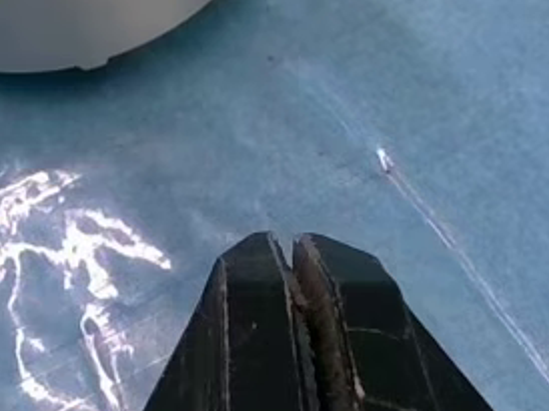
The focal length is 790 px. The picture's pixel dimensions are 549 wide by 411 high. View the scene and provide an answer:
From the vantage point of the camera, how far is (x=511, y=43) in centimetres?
17.9

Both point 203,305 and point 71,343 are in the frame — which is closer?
point 203,305

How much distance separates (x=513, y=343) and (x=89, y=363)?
0.241ft

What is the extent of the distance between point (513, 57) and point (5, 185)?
0.112 meters

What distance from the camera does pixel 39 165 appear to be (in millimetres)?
161

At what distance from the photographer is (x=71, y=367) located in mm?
137

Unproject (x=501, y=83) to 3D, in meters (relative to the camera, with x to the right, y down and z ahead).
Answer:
(0.048, -0.026, 0.172)

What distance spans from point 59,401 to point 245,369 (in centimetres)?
7.4

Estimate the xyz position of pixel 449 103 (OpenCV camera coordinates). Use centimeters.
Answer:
(3.6, -2.1, 16.9)

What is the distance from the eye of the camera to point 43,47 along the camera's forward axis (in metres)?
0.157

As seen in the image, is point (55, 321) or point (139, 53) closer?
point (55, 321)

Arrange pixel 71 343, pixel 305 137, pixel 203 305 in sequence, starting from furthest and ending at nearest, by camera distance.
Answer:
pixel 305 137 → pixel 71 343 → pixel 203 305

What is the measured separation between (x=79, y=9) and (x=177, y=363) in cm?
9.7

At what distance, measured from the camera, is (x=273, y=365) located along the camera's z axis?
7.2cm

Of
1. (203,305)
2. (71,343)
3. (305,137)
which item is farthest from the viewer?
(305,137)

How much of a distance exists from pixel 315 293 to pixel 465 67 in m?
0.106

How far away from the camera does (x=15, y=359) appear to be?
0.137 m

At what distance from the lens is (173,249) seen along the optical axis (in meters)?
0.150

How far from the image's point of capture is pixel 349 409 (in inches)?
2.66

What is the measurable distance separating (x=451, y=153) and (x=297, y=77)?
3.7cm

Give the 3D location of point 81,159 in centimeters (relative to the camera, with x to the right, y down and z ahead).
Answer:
(-4.0, -0.9, 16.1)

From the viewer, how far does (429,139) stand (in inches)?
6.45
